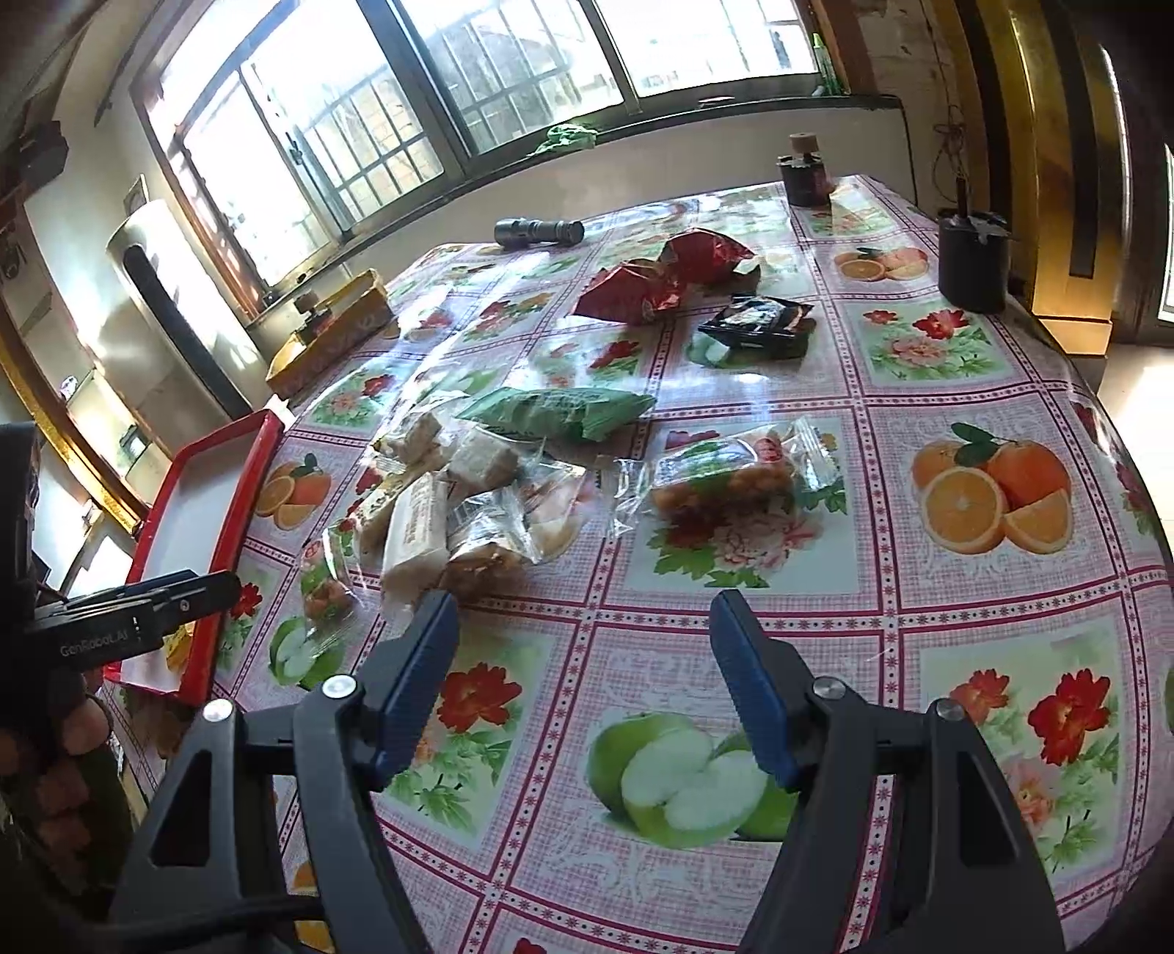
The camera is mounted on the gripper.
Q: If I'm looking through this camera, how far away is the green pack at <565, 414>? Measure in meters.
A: 0.251 m.
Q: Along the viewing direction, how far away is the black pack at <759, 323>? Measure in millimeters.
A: 252 mm.
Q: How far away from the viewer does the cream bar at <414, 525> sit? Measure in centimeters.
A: 20.6 cm.
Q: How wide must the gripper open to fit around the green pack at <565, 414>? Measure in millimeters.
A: 31 mm.
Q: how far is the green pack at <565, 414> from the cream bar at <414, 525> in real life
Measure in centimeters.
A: 10.3 cm.
